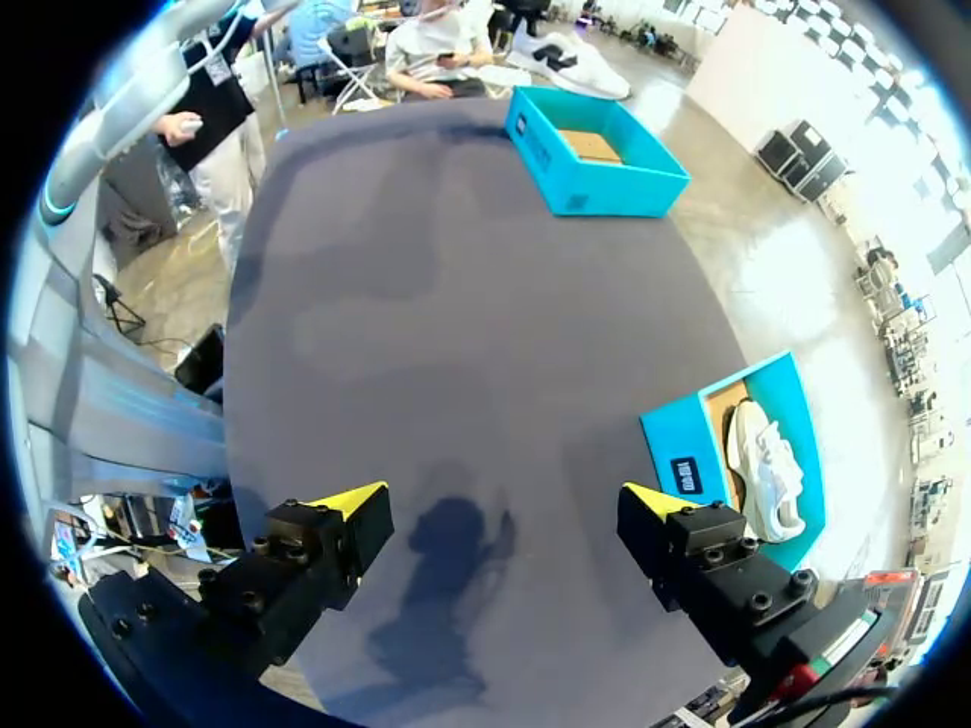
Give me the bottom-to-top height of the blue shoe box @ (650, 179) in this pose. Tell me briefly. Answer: I'd say 14.0 centimeters.
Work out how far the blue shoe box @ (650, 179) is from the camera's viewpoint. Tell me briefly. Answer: Estimated at 50.4 centimeters.
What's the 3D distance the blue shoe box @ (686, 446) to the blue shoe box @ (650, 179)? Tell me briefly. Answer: Estimated: 50.2 centimeters.
